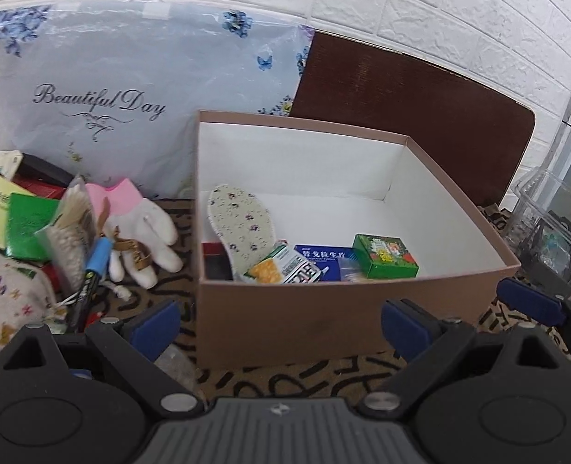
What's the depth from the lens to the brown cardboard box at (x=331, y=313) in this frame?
23.8 cm
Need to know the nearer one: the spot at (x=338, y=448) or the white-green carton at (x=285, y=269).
the spot at (x=338, y=448)
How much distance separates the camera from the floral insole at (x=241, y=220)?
38.5 cm
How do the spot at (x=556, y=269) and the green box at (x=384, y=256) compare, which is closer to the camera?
the green box at (x=384, y=256)
